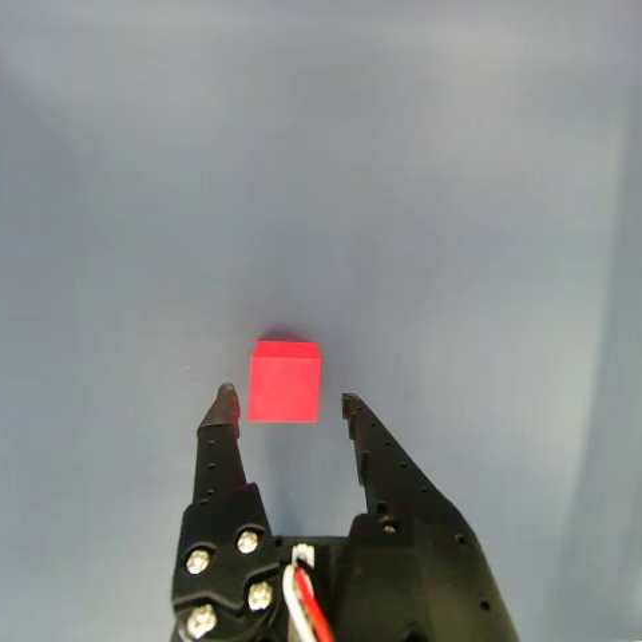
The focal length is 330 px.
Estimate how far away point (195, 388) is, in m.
0.17
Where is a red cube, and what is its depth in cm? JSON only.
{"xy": [285, 367], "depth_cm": 13.6}
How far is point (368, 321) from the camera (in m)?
0.17
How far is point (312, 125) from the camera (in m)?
0.15
